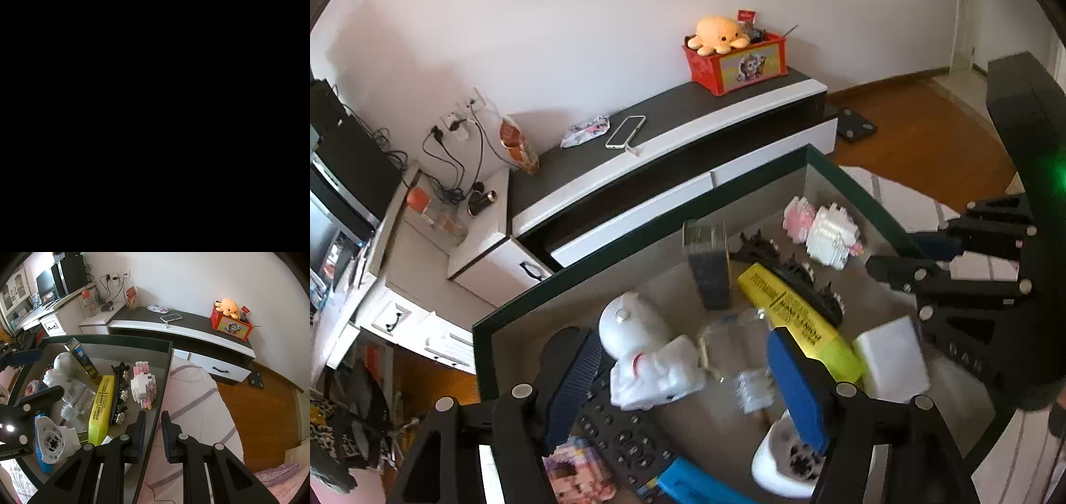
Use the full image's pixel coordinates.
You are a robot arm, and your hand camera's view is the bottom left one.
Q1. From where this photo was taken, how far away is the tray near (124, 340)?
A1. 14.7 cm

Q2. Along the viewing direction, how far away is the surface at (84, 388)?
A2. 15.1 cm

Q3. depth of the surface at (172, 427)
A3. 8.8 cm

